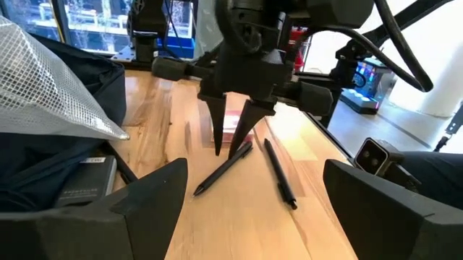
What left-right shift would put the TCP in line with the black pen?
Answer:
left by 3 cm
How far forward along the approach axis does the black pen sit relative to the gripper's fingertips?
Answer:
approximately 16 cm
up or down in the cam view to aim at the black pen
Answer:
down
